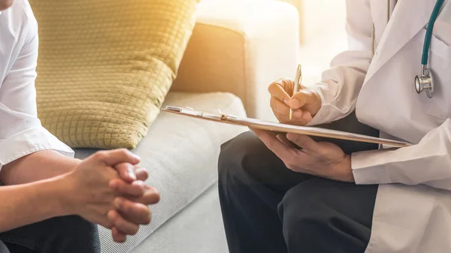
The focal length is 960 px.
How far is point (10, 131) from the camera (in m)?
1.312
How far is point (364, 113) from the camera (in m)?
1.330
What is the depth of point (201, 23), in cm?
183.4
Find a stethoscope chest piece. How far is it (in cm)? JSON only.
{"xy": [425, 82], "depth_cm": 125.6}
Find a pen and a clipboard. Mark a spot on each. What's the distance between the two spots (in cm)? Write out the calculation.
Pen: at (296, 86), depth ≈ 138.1 cm
Clipboard: at (281, 126), depth ≈ 120.9 cm
Gap across the image ≈ 6.6 cm
Depth gap = 138.1 - 120.9 = 17.2 cm
Straight-line distance = √(gap across the image² + depth gap²) = √(6.6² + 17.2²) = 18.4 cm
